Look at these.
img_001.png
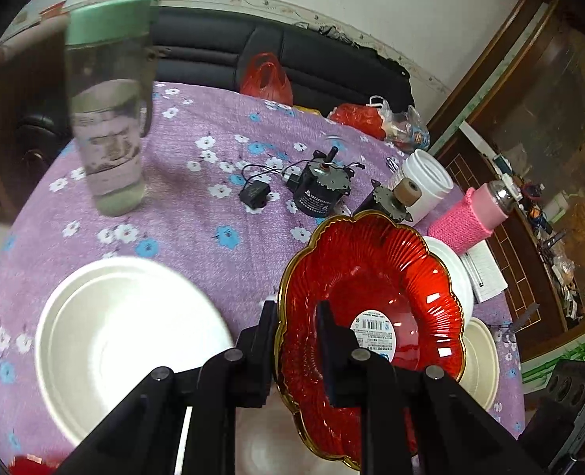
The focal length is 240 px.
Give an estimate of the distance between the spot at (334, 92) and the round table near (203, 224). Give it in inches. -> 47.4 inches
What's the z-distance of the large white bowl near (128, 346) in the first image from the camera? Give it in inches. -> 5.9 inches
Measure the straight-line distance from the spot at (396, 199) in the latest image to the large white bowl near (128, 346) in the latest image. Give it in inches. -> 13.7 inches
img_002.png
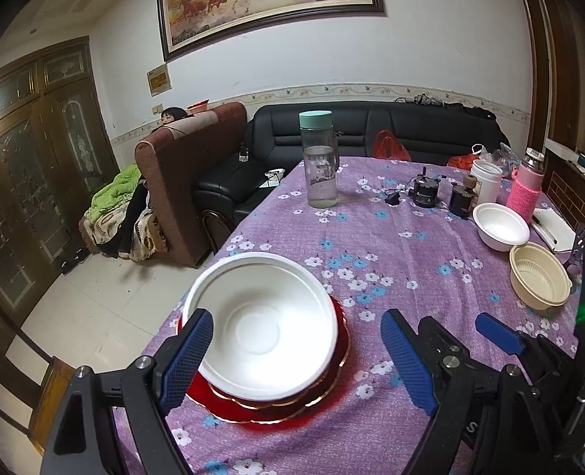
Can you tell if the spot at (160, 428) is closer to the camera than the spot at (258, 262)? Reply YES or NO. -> YES
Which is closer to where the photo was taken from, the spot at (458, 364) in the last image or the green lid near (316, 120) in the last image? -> the spot at (458, 364) in the last image
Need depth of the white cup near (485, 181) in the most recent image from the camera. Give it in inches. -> 16.2 inches
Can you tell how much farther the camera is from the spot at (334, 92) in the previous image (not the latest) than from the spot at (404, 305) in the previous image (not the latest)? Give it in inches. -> 37.3 inches
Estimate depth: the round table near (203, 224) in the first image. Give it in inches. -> 9.6 inches
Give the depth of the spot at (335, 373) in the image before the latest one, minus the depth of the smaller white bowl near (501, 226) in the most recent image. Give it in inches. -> -11.5 inches
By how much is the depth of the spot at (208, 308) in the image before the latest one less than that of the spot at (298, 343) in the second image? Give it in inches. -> 3.7 inches
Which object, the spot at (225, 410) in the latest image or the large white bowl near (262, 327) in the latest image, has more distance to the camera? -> the large white bowl near (262, 327) in the latest image
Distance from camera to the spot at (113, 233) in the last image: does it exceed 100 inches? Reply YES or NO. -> NO
